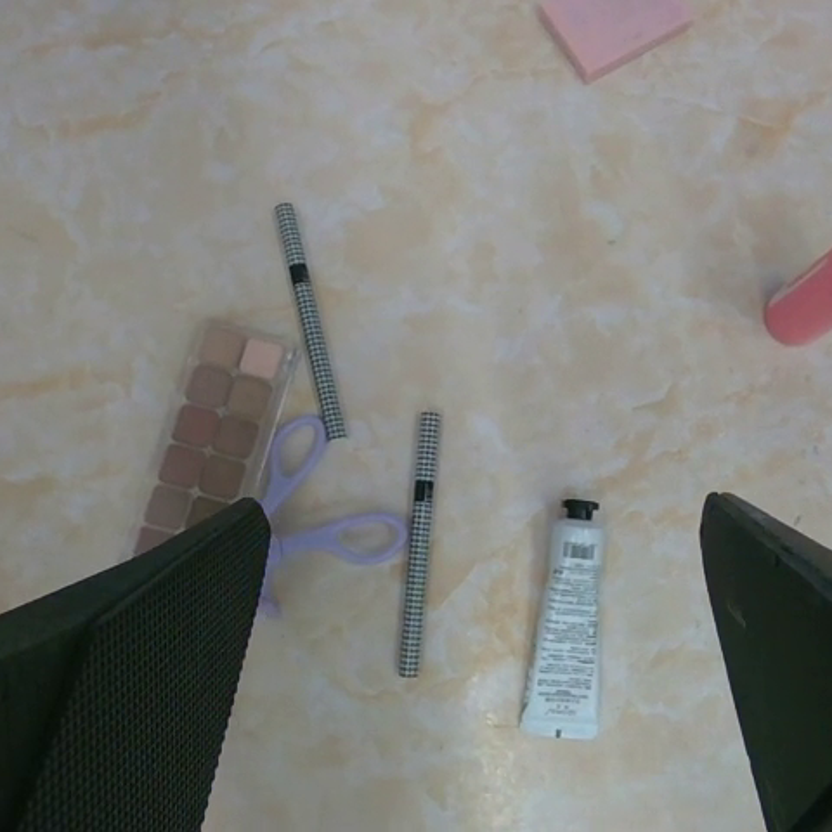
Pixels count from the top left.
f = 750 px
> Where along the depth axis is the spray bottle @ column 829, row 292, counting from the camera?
Approximately 13.6 inches
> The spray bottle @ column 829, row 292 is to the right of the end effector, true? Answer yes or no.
Yes
